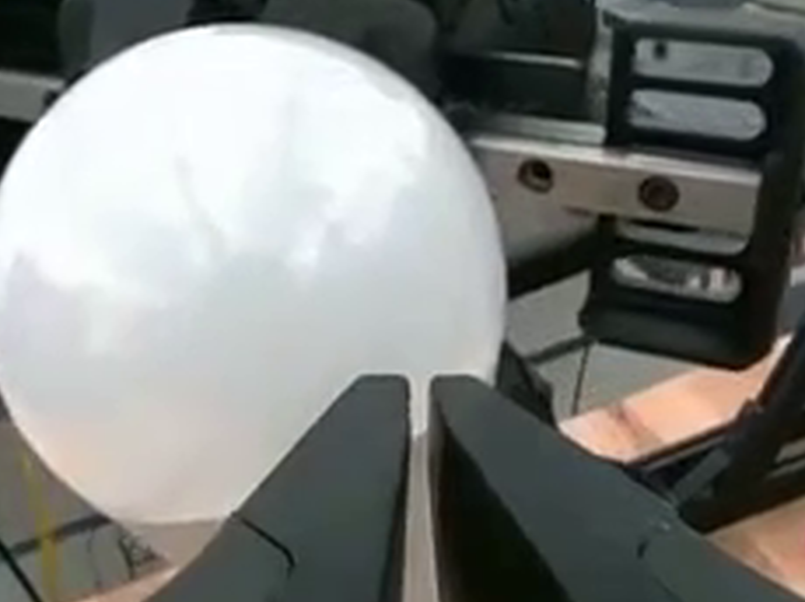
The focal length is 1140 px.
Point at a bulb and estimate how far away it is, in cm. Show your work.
Position in the image: (239, 271)
Edge pixels: (0, 393), (460, 140)
Span in pixels = √((460 − 0)² + (393 − 140)²) = 525 px
Physical span ≈ 6.0 cm
Depth = focal length × physical span ÷ span in pixels = 1140 × 6.0 ÷ 525 = 13.0 cm
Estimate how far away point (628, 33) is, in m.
0.193
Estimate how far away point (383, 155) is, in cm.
12.8
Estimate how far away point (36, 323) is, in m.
0.126
